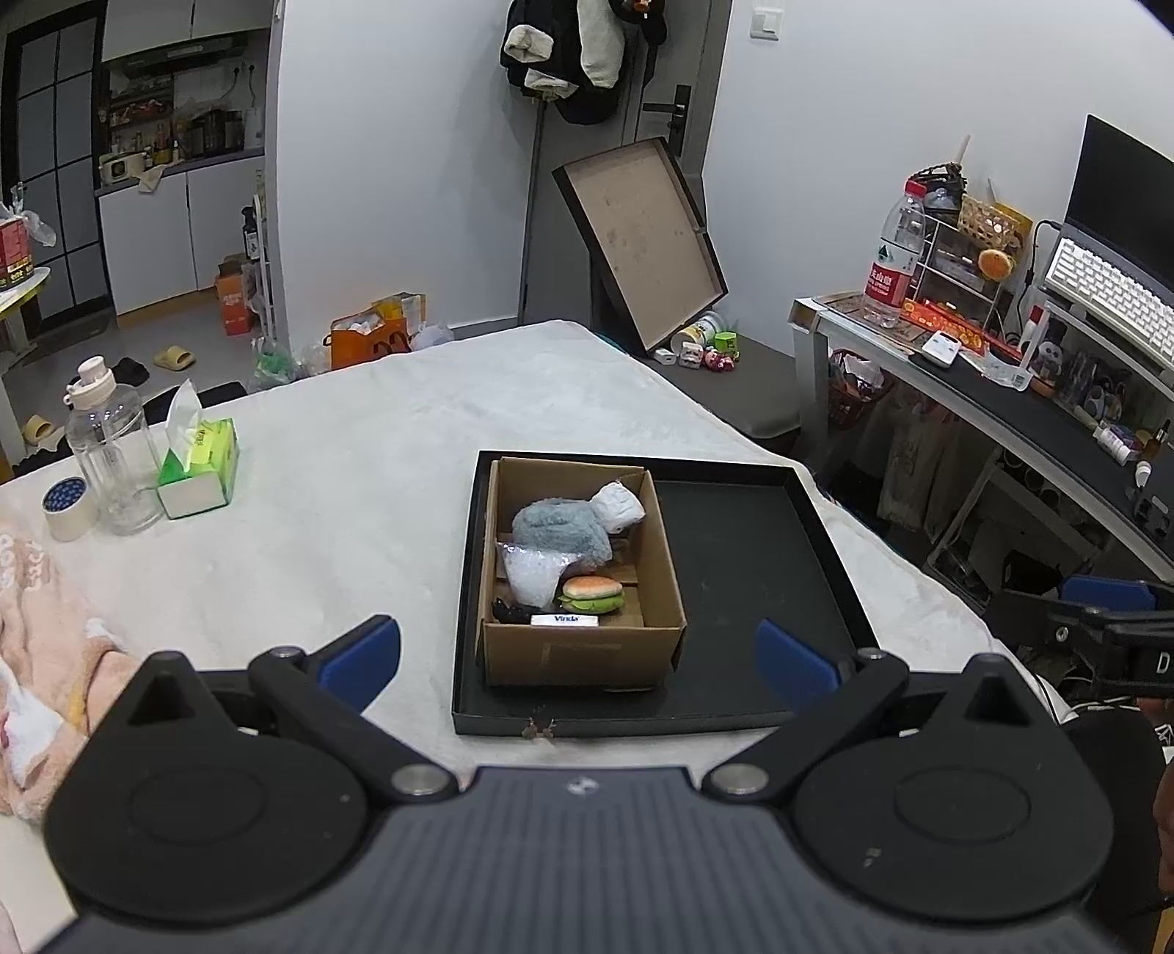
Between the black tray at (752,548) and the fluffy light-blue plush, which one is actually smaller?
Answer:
fluffy light-blue plush
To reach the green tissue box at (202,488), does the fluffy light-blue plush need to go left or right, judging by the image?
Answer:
left
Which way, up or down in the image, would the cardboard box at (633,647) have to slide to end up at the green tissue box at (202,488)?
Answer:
up
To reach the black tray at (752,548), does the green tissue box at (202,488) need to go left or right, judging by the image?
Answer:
right
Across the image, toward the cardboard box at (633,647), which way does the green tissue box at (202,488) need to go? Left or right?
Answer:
right
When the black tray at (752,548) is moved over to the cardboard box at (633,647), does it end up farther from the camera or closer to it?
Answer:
closer
